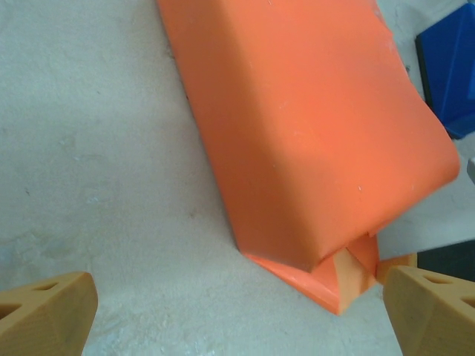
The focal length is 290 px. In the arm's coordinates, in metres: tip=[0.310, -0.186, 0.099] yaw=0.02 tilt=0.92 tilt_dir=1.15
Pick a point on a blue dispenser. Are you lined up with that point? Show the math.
Blue dispenser: pixel (453, 74)
Spot straight below the gripper: (163, 281)
Gap right in the image ≈ 0.323 m
Gap up in the image ≈ 0.241 m
Image right, in the arm's axes = (cos(yaw), sin(yaw)) = (cos(0.02), sin(0.02)) = (1.000, 0.020)
Image up, in the arm's axes = (-sin(yaw), cos(yaw)) = (-0.020, 1.000)
Move = gap right × image right + gap up × image up = 0.323 × (1.000, 0.020) + 0.241 × (-0.020, 1.000) = (0.318, 0.247) m
Target = tip + move = (0.310, -0.186) + (0.318, 0.247) = (0.628, 0.061) m
Length of the move = √(0.318² + 0.247²) = 0.403 m
Lined up (within 0.02 m)? 0.403 ≥ 0.02, so no
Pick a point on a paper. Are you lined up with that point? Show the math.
Paper: pixel (312, 133)
Spot straight below the gripper: (163, 281)
Gap right in the image ≈ 0.045 m
Gap up in the image ≈ 0.069 m
Image right, in the arm's axes = (cos(yaw), sin(yaw)) = (cos(0.02), sin(0.02)) = (1.000, 0.020)
Image up, in the arm's axes = (-sin(yaw), cos(yaw)) = (-0.020, 1.000)
Move = gap right × image right + gap up × image up = 0.045 × (1.000, 0.020) + 0.069 × (-0.020, 1.000) = (0.044, 0.070) m
Target = tip + move = (0.310, -0.186) + (0.044, 0.070) = (0.354, -0.116) m
Length of the move = √(0.044² + 0.070²) = 0.083 m
Lined up (within 0.02 m)? 0.083 ≥ 0.02, so no
